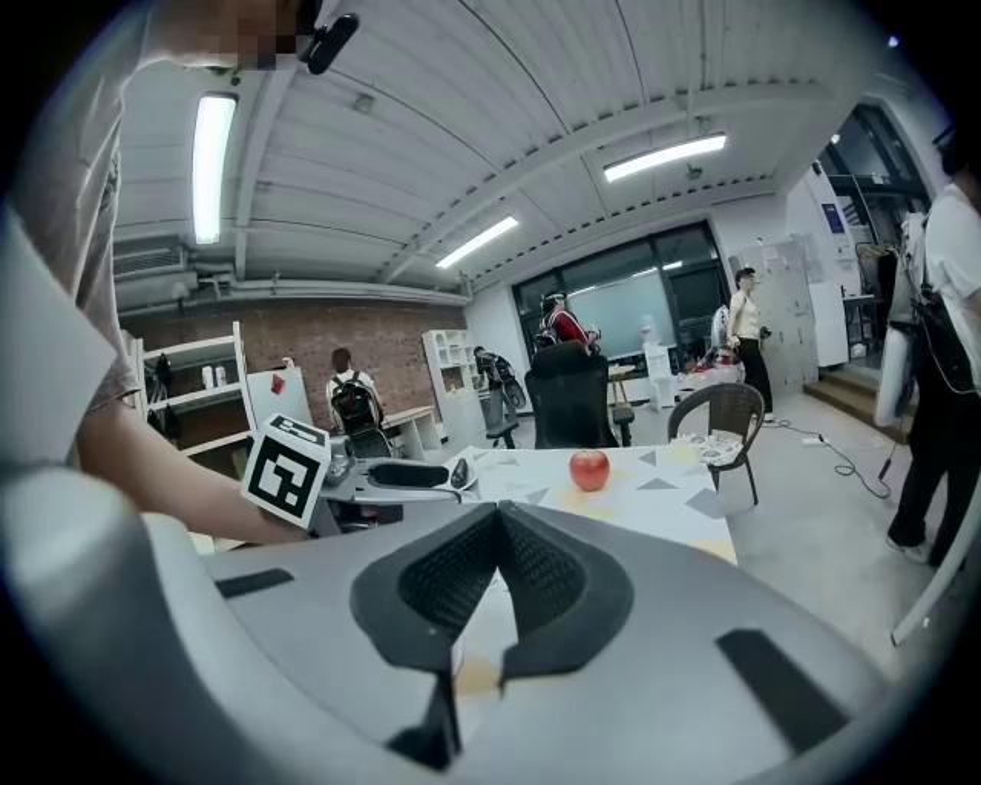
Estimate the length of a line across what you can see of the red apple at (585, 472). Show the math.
True size ≈ 7.2 cm
Edge pixels: (570, 472), (609, 472)
Size in the image = 609 - 570 = 39 px
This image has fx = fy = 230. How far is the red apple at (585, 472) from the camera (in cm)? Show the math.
Depth = focal length × true size / size in the image = 230 × 7.2 / 39 = 42.5 cm
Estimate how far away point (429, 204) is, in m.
2.055
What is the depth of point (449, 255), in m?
2.559
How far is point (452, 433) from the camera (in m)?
3.844
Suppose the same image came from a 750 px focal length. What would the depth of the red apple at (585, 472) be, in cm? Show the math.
Depth = focal length × true size / size in the image = 750 × 7.2 / 39 = 138.5 cm
